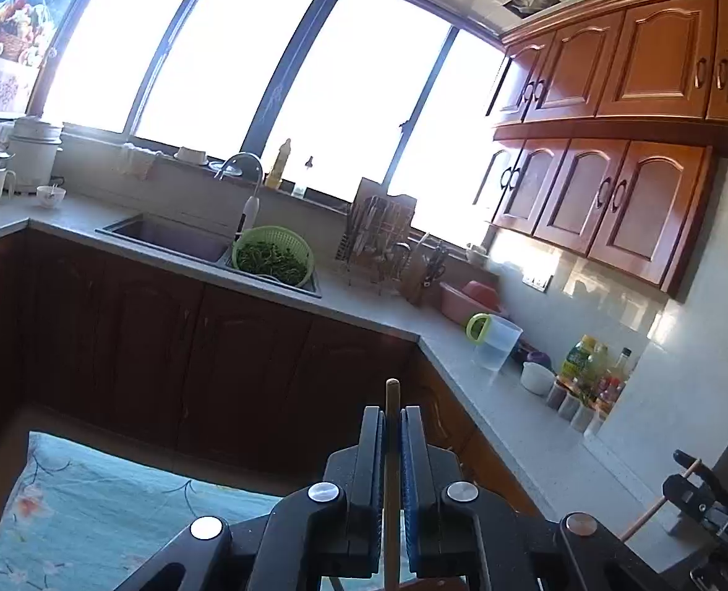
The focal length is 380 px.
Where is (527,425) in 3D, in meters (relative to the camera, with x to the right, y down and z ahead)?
(0.401, 0.318, 0.851)

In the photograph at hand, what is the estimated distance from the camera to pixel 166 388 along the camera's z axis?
1.13 m

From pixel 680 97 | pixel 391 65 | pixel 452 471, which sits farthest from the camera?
pixel 391 65

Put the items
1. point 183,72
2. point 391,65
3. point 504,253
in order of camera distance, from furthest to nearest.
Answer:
point 504,253 → point 391,65 → point 183,72

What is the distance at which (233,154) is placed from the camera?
1.60 m

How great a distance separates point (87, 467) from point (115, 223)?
106.1 centimetres

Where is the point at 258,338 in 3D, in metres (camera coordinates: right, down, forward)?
(-0.326, 0.128, 1.152)

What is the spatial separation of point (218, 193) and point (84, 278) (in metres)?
0.68

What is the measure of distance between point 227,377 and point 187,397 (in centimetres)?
16.8

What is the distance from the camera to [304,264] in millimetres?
1393

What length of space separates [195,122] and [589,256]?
1.69 metres

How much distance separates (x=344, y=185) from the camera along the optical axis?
1.76m

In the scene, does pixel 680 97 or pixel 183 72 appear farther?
pixel 183 72

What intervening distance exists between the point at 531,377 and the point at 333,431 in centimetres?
70.5

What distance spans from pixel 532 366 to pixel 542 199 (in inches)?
23.97

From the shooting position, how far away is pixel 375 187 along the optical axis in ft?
5.00

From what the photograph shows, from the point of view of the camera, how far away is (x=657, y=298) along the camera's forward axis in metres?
0.98

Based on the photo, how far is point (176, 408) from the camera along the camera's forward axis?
3.794ft

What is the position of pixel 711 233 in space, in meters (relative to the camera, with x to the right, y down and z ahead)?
(0.842, -0.175, 0.648)

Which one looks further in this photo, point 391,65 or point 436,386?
point 391,65

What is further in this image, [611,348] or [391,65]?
[391,65]

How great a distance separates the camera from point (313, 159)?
5.230 ft

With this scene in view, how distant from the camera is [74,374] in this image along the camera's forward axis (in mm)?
1028
